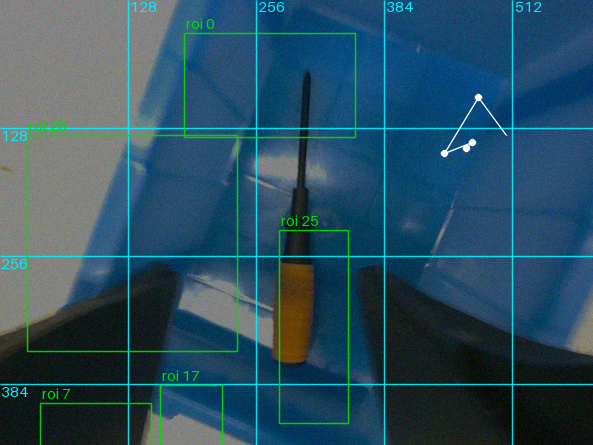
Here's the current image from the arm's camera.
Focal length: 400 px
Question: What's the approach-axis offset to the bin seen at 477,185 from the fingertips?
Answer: In the gripper's forward direction, the gap from the tips to the bin seen at 477,185 measures 68 mm.

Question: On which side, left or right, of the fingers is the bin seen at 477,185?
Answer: The bin seen at 477,185 lies to the gripper's right.

